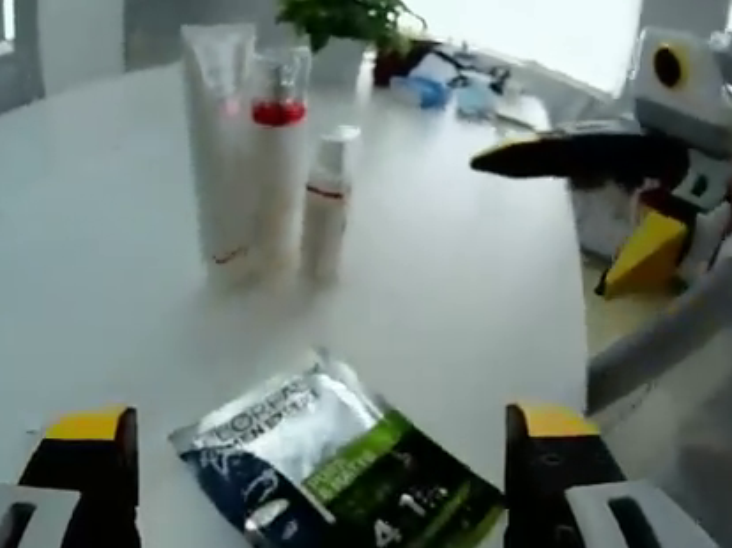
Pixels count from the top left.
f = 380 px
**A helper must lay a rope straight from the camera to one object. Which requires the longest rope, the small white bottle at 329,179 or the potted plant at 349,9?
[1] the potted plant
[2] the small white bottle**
[1]

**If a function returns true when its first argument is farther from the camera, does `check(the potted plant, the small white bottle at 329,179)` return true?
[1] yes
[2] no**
[1]

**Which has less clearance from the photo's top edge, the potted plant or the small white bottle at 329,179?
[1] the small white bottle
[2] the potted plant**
[2]

